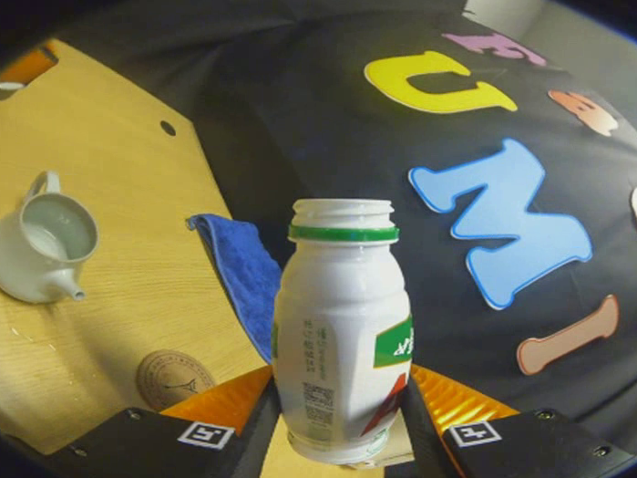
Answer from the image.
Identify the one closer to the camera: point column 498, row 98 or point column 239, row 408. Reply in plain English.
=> Looking at point column 498, row 98 and point column 239, row 408, what sits nearer the lens is point column 239, row 408.
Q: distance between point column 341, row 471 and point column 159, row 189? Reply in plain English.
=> The vector from point column 341, row 471 to point column 159, row 189 has a length of 47.4 cm.
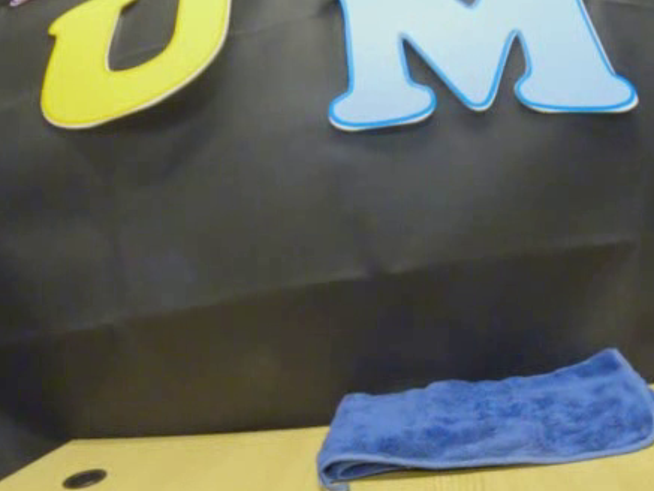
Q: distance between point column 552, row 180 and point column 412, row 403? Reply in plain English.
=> The vector from point column 552, row 180 to point column 412, row 403 has a length of 34.4 cm.
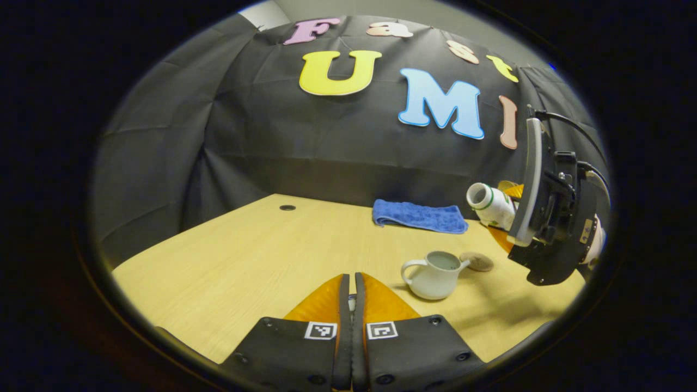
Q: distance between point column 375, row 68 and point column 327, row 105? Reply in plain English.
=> The vector from point column 375, row 68 to point column 327, row 105 has a length of 30.8 cm.
